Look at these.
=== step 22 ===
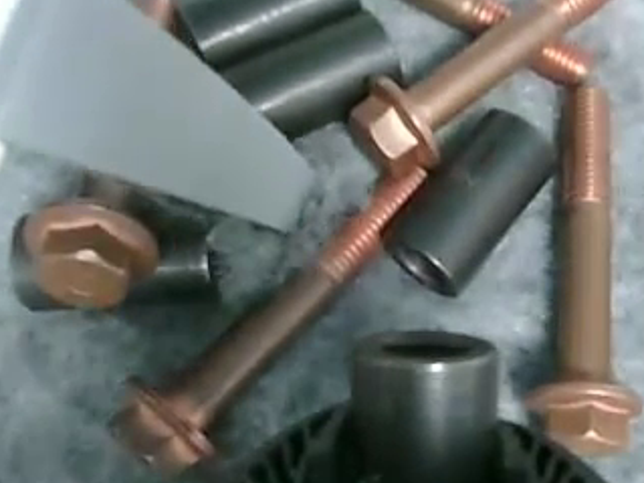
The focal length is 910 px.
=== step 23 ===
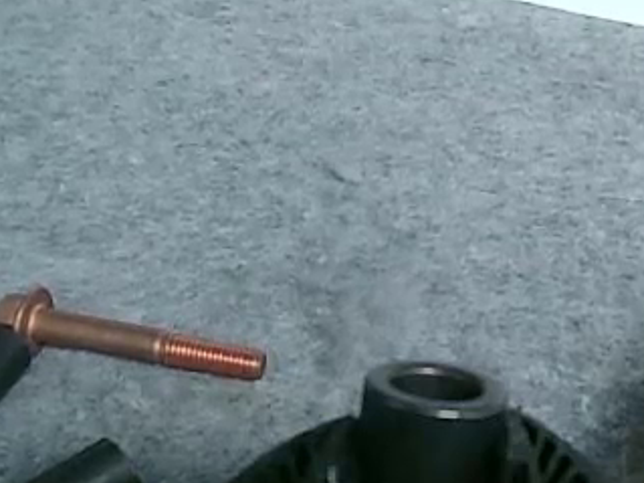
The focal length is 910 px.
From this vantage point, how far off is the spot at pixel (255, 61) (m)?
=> 0.403 m.
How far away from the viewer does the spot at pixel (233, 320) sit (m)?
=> 0.283 m.
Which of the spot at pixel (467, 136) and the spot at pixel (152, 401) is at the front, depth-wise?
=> The spot at pixel (152, 401).
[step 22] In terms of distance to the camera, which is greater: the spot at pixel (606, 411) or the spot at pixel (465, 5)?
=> The spot at pixel (465, 5).
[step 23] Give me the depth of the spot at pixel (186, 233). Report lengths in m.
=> 0.315 m.
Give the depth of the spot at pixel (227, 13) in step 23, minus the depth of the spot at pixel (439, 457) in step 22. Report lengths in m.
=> 0.323 m.
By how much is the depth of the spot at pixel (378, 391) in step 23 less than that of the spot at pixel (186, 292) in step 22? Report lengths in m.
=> 0.047 m.
